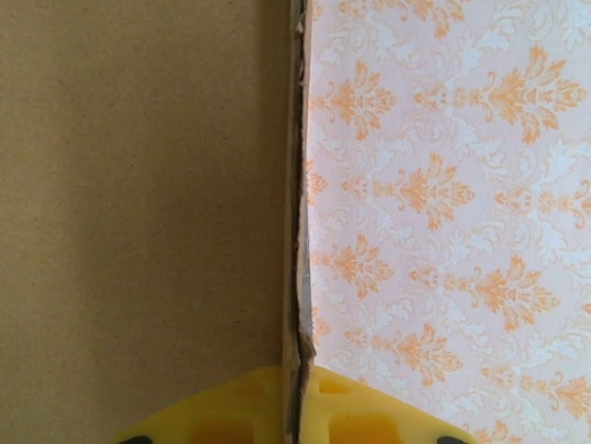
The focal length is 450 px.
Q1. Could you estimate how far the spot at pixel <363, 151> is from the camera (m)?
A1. 0.37 metres

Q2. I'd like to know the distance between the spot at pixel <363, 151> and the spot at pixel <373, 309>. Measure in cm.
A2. 14 centimetres

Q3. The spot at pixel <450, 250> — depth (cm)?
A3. 35 centimetres

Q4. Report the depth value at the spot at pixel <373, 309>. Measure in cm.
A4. 40 centimetres

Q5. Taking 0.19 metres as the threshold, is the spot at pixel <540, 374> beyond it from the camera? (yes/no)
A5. yes

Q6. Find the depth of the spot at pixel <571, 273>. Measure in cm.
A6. 31 centimetres

